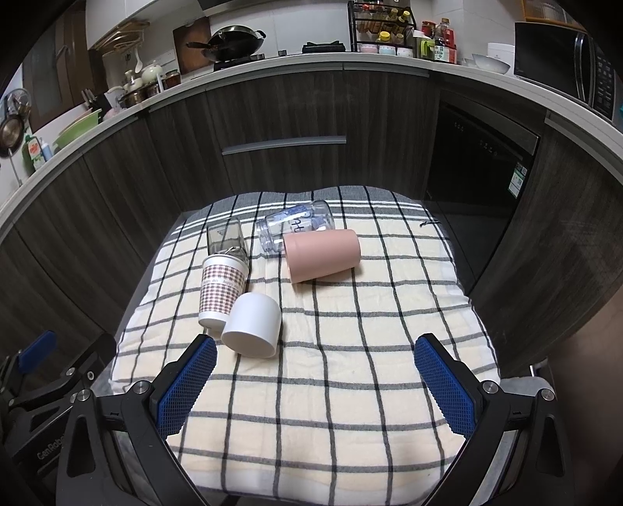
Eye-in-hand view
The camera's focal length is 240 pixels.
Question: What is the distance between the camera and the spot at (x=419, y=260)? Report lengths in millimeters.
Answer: I'd estimate 383 mm.

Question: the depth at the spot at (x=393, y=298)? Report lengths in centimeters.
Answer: Roughly 34.0 cm.

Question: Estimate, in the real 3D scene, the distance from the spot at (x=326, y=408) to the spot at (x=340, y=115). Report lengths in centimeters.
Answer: 103.7 cm

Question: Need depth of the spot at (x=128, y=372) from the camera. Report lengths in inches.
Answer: The spot at (x=128, y=372) sits about 10.7 in away.

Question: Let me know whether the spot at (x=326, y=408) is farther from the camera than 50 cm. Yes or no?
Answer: no

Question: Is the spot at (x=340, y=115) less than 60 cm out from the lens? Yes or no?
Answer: no

